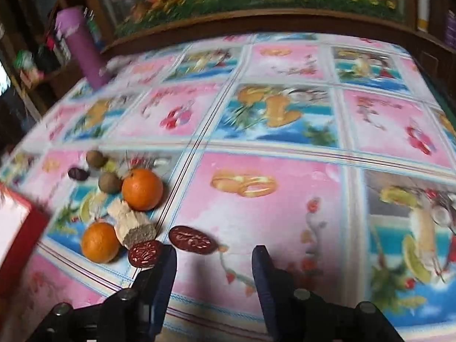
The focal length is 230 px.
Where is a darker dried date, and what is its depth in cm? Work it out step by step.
Position in the image: (189, 239)
Opposite edges: (168, 232), (216, 248)
Span in the image = √((216 - 168)² + (248 - 232)²) = 51 px
Real span ≈ 3.4 cm
Distance from the camera = focal length · real span / span in the image = 230 · 3.4 / 51 = 15.3 cm
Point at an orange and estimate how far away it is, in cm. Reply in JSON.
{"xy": [100, 244], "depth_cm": 14.5}
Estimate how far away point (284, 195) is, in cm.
16.5
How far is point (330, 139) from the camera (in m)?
0.192
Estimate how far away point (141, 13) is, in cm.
98.6
